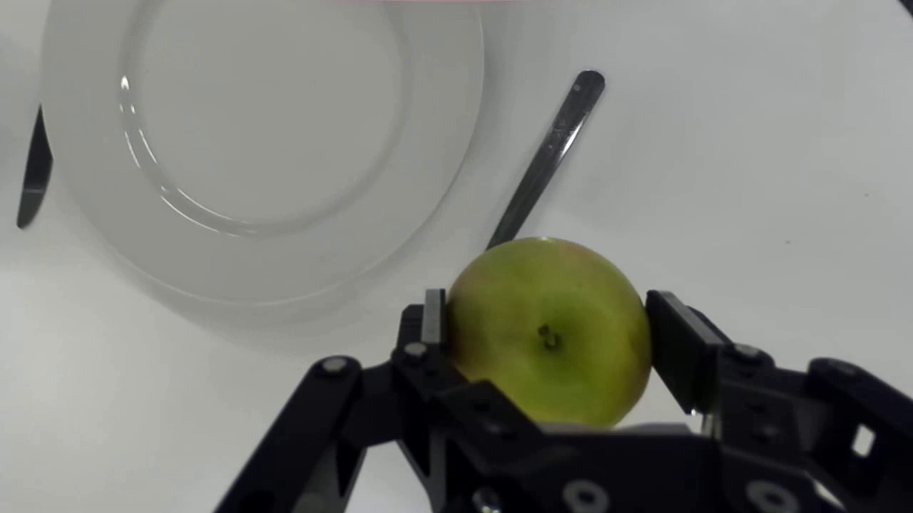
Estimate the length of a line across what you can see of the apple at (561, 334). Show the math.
Real size ≈ 6.7 cm
Endpoints: (462, 271), (645, 387)
Size in pixels = √((645 - 462)² + (387 - 271)²) = 217 px
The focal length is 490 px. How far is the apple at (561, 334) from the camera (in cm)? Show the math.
Distance from the camera = focal length × real size / size in pixels = 490 × 6.7 / 217 = 15.1 cm
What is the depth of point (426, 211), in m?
0.26
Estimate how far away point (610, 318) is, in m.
0.14
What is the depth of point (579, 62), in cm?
26.4
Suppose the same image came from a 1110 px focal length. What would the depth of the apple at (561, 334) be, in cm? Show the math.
Distance from the camera = focal length × real size / size in pixels = 1110 × 6.7 / 217 = 34.3 cm
